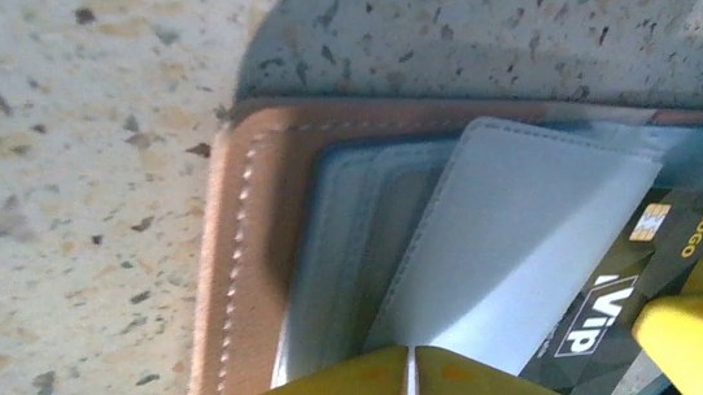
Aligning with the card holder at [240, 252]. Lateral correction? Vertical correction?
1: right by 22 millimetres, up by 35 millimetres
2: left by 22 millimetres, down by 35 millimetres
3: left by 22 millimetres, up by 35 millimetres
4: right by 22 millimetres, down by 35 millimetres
3: left by 22 millimetres, up by 35 millimetres

